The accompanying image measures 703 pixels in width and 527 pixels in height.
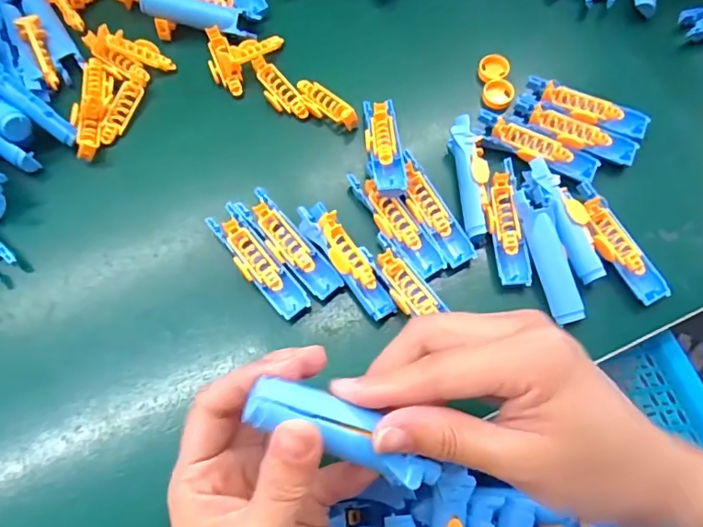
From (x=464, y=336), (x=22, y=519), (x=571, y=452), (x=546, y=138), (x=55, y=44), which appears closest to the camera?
(x=571, y=452)

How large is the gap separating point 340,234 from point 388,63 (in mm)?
154

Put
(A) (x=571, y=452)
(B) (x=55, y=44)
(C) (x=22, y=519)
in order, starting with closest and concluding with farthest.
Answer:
1. (A) (x=571, y=452)
2. (C) (x=22, y=519)
3. (B) (x=55, y=44)

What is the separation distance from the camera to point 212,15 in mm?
347

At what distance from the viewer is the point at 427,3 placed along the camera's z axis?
374mm

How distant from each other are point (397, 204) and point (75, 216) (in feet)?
0.651

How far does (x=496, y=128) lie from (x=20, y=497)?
1.081 feet

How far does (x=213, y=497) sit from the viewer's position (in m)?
0.200

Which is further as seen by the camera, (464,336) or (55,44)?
(55,44)

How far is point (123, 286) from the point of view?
0.303 meters

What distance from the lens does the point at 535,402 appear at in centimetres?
18.2

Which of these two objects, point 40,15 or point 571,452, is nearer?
point 571,452

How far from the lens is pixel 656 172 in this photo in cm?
32.4

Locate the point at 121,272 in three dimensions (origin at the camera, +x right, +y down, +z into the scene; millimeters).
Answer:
(-136, 5, 308)

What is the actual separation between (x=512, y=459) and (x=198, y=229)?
0.710ft

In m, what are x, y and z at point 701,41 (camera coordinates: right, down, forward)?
(0.234, -0.148, 0.348)

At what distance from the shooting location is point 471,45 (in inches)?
14.70

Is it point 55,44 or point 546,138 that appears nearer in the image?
point 546,138

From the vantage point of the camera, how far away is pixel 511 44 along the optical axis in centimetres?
36.9

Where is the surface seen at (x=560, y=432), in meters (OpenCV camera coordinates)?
(0.073, 0.059, 0.181)

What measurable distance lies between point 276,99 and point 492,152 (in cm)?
14.0

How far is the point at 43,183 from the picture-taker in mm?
329

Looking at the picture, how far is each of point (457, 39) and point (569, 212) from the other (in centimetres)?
16.1
